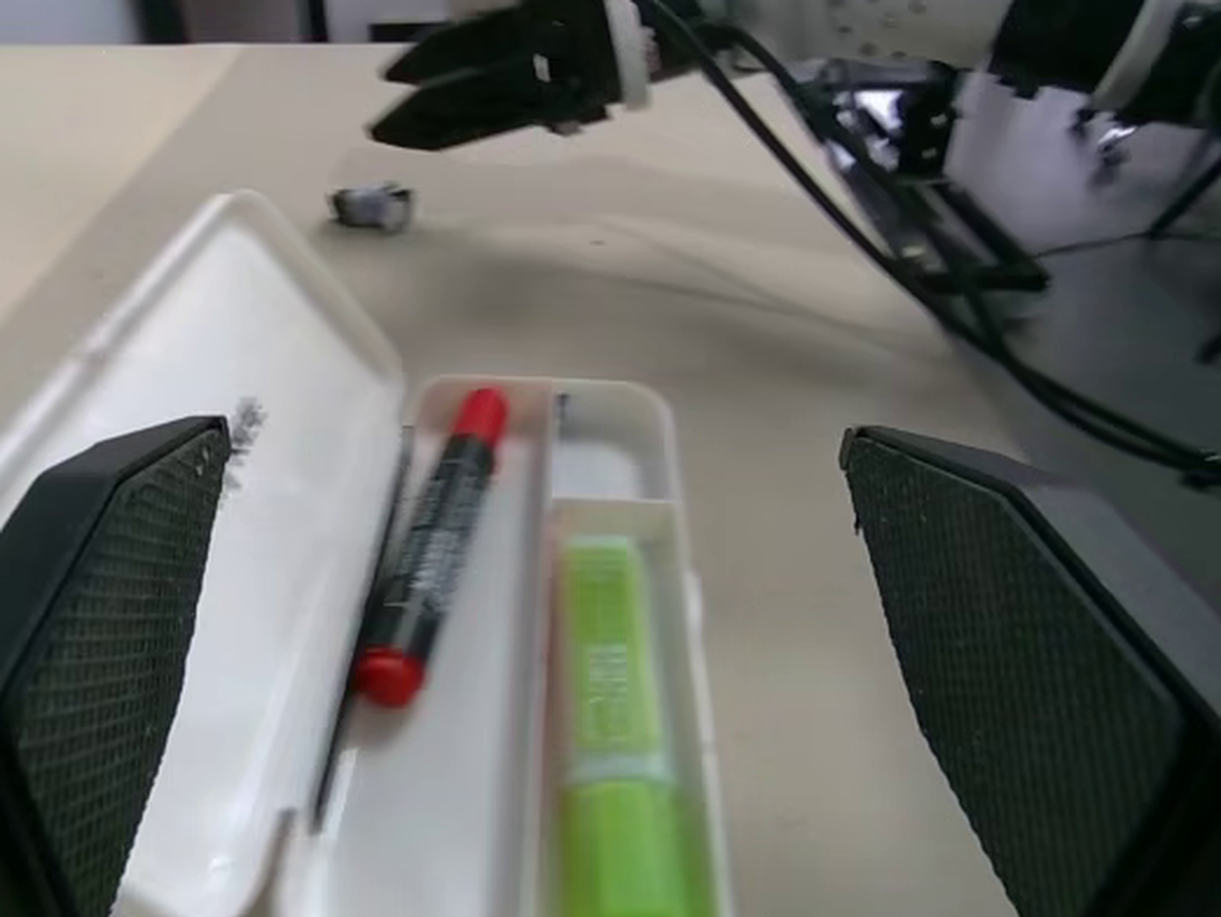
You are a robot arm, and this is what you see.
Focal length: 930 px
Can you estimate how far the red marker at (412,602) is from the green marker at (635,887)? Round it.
That's roughly 3 inches.
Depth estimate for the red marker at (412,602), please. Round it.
About 9 inches.
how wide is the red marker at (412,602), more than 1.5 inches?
no
